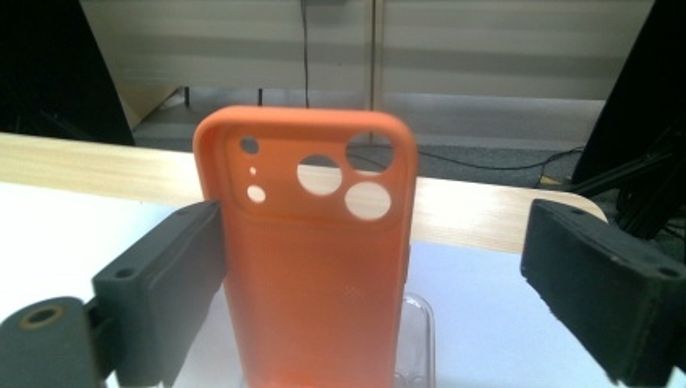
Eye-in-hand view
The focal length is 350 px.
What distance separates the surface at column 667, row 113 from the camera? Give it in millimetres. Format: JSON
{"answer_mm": 921}
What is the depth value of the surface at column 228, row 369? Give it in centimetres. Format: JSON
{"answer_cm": 20.1}
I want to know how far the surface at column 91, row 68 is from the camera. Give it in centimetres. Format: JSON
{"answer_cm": 110.5}
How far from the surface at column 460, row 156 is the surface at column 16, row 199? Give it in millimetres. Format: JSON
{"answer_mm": 1437}
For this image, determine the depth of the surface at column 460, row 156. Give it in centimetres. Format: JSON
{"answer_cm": 149.9}
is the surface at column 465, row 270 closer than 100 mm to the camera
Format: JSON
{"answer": false}
